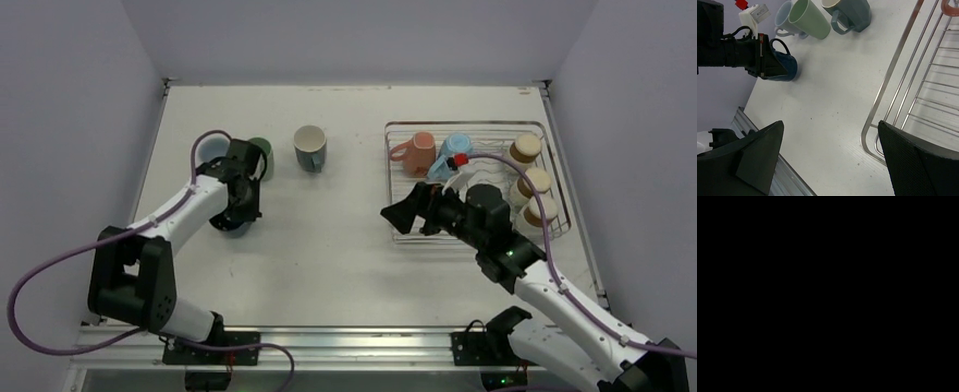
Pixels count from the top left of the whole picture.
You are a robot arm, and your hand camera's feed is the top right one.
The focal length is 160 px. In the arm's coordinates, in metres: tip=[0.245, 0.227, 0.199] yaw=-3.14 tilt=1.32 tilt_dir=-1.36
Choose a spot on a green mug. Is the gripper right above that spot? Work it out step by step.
Green mug: at (809, 18)
Going straight down, the gripper lands at: (896, 139)
Error right in the picture ≈ -0.144 m
Error up in the picture ≈ 0.307 m
Picture right, in the arm's axes = (cos(yaw), sin(yaw)) = (cos(-3.14), sin(-3.14)) = (-1.000, -0.002)
Picture up, in the arm's axes = (-sin(yaw), cos(yaw)) = (0.002, -1.000)
Move = error right × picture right + error up × picture up = -0.144 × (-1.000, -0.002) + 0.307 × (0.002, -1.000) = (0.145, -0.307) m
New position = tip + move = (0.245, 0.227) + (0.145, -0.307) = (0.390, -0.080) m
Length of the move = √(0.145² + (-0.307)²) = 0.340 m
Lined up (within 0.02 m)? 0.340 ≥ 0.02, so no
